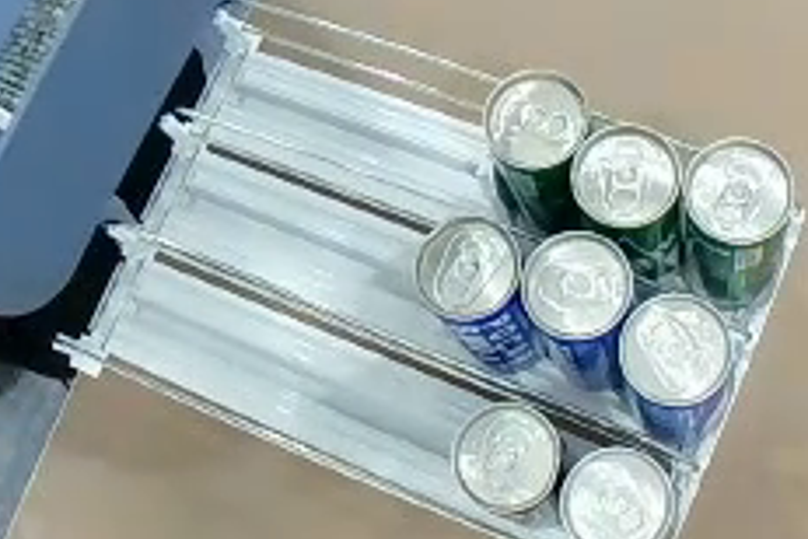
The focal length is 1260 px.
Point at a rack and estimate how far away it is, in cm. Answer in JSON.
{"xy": [267, 309], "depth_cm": 75.2}
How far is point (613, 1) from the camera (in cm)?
75.1
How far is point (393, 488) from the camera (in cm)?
71.3
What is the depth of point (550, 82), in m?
0.598
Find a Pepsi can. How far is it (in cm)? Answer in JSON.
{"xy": [470, 260], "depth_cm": 58.7}
